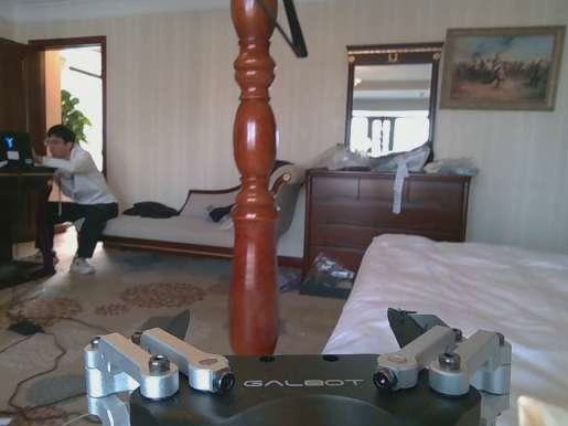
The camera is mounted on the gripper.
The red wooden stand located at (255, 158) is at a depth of 0.76 metres.
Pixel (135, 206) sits 4.08 metres from the camera.
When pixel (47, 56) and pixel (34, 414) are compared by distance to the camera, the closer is pixel (34, 414).
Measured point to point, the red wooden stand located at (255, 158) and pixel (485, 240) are 3.26 metres apart.
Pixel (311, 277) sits 3.30 metres from the camera.
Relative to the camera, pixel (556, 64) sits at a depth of 3.31 metres.
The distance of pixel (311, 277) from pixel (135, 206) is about 1.88 metres.
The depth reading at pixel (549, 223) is 3.42 metres.
